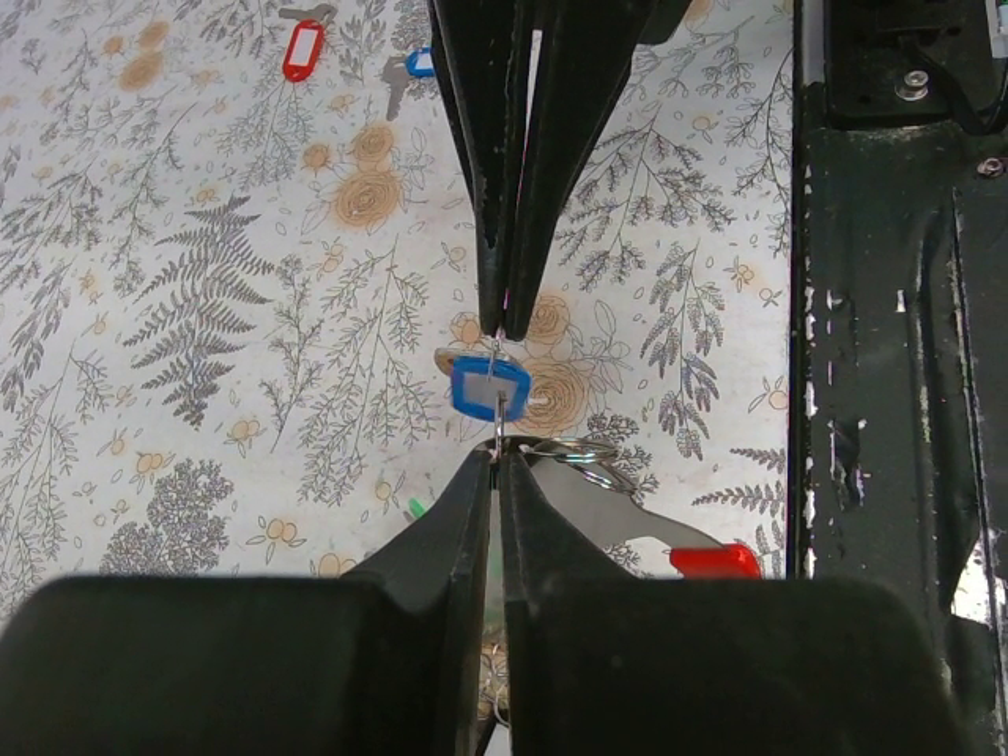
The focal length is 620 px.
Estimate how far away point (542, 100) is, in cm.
10.9
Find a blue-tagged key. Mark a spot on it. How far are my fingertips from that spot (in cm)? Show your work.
Where the fingertips would meet: at (492, 462), depth ≈ 14.9 cm
Blue-tagged key: at (481, 378), depth ≈ 15.3 cm
Ahead = object depth - fingertip depth = 15.3 - 14.9 = 0.4 cm
Right of the fingertips ≈ -0.3 cm
Down from the fingertips ≈ -2.0 cm
Straight-line distance = √(ahead² + right² + down²) = √(0.4² + (-0.3)² + (-2.0)²) = 2.1 cm
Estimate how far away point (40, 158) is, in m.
0.461
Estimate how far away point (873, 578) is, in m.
0.228
